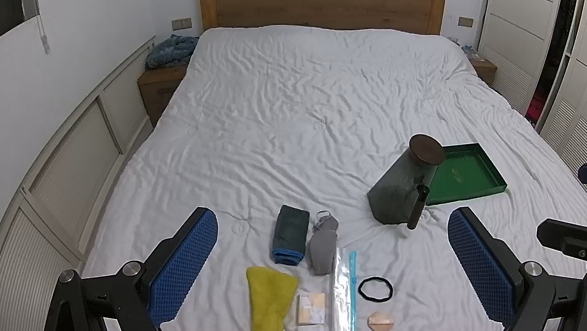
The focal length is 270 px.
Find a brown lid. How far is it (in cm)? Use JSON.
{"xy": [426, 150], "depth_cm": 60.0}
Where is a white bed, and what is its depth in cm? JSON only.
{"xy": [320, 108], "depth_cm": 111.0}
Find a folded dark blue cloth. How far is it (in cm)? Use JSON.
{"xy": [290, 234], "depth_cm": 58.1}
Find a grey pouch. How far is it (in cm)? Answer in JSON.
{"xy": [323, 244], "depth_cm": 55.7}
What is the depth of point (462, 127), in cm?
104.3
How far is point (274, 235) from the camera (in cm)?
58.7
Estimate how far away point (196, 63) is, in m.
1.380
